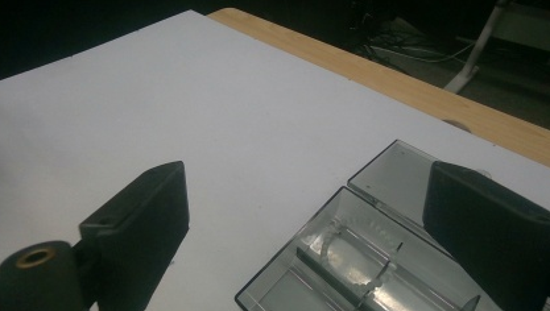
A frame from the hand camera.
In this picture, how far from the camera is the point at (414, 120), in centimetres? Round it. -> 36 centimetres or so.
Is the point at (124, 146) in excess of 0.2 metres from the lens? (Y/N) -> Y
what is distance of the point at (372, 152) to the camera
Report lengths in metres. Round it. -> Maybe 0.32 metres.
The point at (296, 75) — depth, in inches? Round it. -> The camera is 17 inches from the point at (296, 75).
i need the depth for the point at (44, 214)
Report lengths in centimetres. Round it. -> Somewhere near 28 centimetres.
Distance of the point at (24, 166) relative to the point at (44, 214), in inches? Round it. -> Approximately 3 inches.
